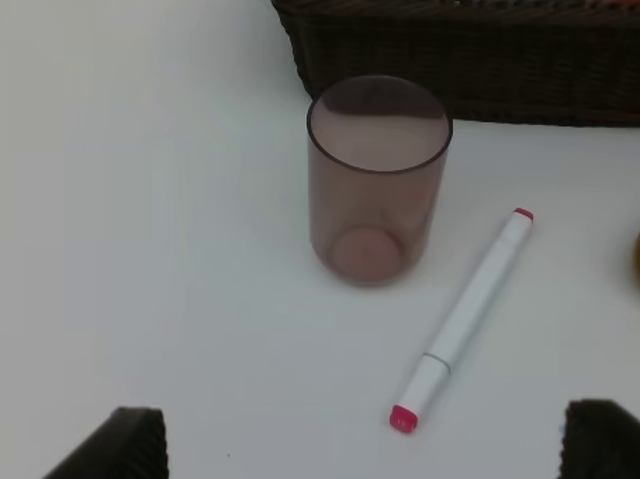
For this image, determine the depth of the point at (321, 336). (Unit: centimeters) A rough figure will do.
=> Roughly 44 centimeters.
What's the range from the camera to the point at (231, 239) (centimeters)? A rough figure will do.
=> Roughly 48 centimeters from the viewpoint.
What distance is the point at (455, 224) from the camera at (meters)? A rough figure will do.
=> Approximately 0.49 meters.
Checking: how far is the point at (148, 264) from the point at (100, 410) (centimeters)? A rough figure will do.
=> Estimated: 9 centimeters.
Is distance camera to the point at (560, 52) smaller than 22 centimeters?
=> no
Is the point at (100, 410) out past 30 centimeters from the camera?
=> yes
